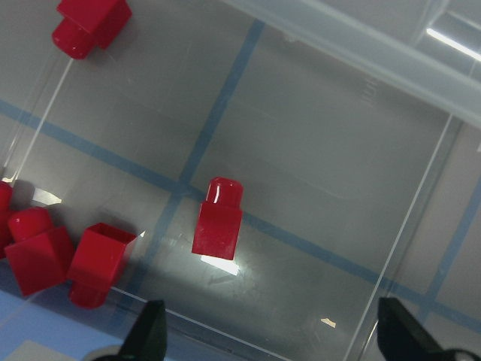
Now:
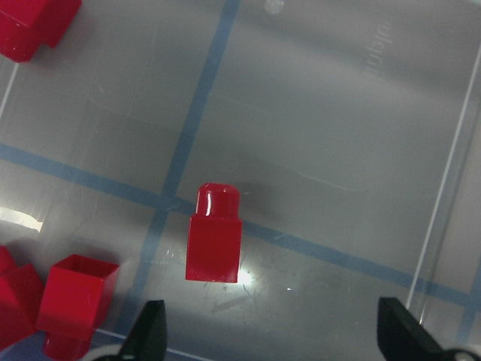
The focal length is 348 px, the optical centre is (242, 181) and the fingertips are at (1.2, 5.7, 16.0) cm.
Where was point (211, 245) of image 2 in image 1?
[215, 228]
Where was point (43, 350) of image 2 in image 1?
[68, 295]
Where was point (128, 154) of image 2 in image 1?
[155, 145]
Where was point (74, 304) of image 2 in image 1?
[100, 262]
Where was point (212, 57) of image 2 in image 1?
[234, 71]
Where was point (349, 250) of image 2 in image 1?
[328, 247]
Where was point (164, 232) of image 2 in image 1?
[176, 213]
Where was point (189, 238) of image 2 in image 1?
[198, 219]
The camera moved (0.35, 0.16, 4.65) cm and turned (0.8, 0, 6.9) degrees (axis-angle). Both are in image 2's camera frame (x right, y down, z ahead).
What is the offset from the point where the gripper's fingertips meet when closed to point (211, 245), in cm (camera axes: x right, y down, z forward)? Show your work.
In image 1: (215, 228)
Lens distortion: small, but the parallax is too slight for a reliable depth
Estimated depth ≈ 20.0 cm
Right of the camera = (x - centre x) × depth / focal length = (211 - 242) × 20.0 / 348 = -1.8 cm
Down from the camera = (y - centre y) × depth / focal length = (245 - 181) × 20.0 / 348 = 3.7 cm
From the fingertips = (right, down, depth) - fingertips = (-1.8, 3.7, 20.0) - (1.2, 5.7, 16.0) = (-3.0, -2.0, 4.0) cm
Between the fingers? no
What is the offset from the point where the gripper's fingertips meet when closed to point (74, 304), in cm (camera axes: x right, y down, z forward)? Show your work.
In image 1: (100, 262)
Lens distortion: small
Without the rotation = (100, 262) rotated by (-0.8, 0, -6.9) degrees = (111, 284)
Disparity in x = 111 - 74 = 37 px
Pixels from centre = 111 - 242 = -131 px
Depth = (focal length × move right - pixels from centre × move ahead) / disparity = (348 × 0.35 - (-131) × 4.65) / 37 = (121.8 - (-609.15)) / 37 = 730.95 / 37 = 19.8 cm
Right of the camera = (x - centre x) × depth / focal length = (74 - 242) × 19.8 / 348 = -9.6 cm
Down from the camera = (y - centre y) × depth / focal length = (304 - 181) × 19.8 / 348 = 7.0 cm
From the fingertips = (right, down, depth) - fingertips = (-9.6, 7.0, 19.8) - (1.2, 5.7, 16.0) = (-10.8, 1.3, 3.8) cm
Between the fingers? no
